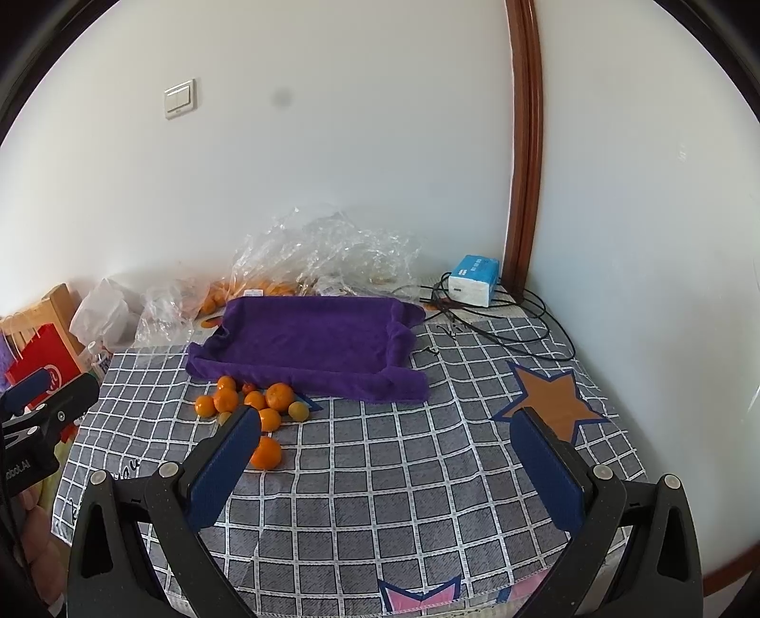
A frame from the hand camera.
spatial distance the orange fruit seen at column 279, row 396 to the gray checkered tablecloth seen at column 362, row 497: 17.5 cm
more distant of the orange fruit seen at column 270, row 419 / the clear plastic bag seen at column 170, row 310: The clear plastic bag
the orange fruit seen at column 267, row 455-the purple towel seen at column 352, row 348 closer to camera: The orange fruit
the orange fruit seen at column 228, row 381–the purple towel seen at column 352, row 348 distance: 20.8 cm
